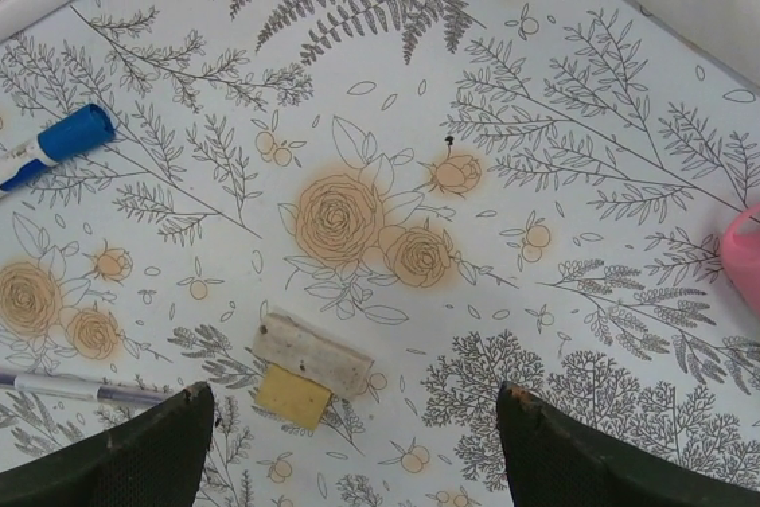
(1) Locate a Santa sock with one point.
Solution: Not in the image
(2) The gripper tips — how far from the block at [311, 367] in cm?
Solution: 9.7 cm
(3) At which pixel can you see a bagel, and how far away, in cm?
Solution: Not in this picture
